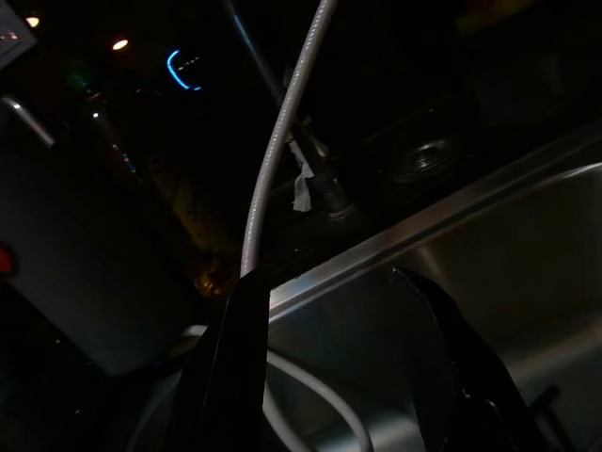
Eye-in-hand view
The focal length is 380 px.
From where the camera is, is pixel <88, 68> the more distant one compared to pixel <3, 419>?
no

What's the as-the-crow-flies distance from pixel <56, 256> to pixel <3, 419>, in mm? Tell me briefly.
~252 mm

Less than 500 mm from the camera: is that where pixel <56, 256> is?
yes

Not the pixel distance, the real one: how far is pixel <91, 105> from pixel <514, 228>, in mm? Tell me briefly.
About 402 mm, straight-line.

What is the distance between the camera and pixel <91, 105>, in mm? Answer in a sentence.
It's roughly 348 mm from the lens.

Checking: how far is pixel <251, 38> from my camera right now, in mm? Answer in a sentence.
The depth is 340 mm.

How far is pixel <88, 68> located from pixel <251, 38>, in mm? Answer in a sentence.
It's about 158 mm.

